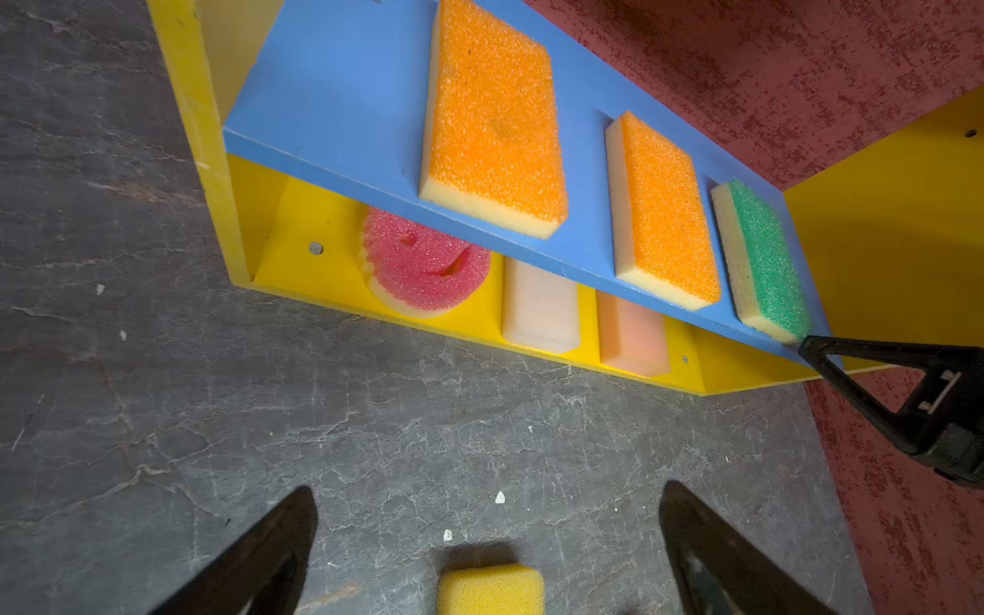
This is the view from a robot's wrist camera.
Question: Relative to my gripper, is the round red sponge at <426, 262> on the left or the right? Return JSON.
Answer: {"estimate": "left"}

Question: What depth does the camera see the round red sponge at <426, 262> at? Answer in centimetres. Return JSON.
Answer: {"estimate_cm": 25.6}

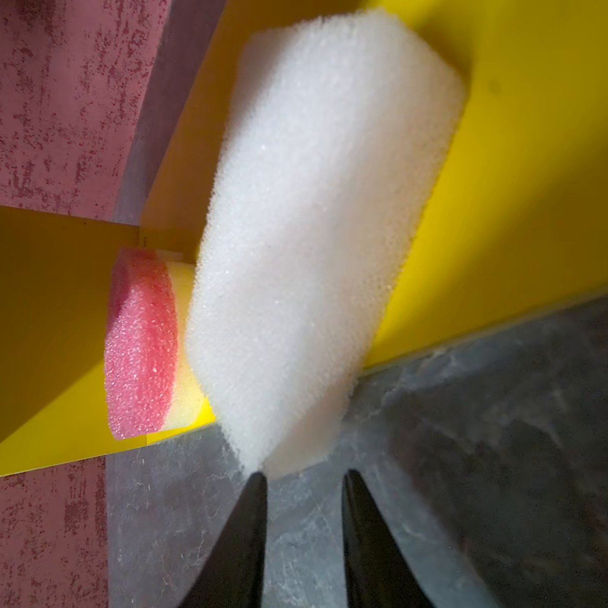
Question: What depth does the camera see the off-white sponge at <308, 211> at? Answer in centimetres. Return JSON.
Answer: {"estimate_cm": 8.8}

